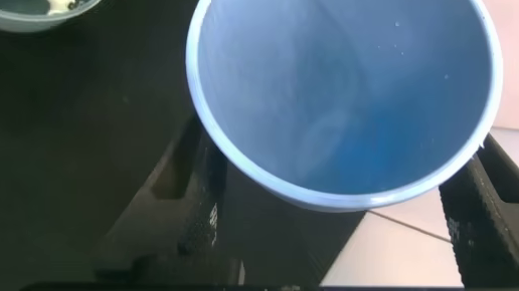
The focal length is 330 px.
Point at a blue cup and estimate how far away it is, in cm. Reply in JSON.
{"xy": [344, 59], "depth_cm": 13.2}
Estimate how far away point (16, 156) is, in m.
0.208
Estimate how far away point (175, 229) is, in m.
0.069
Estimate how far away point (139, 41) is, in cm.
25.2
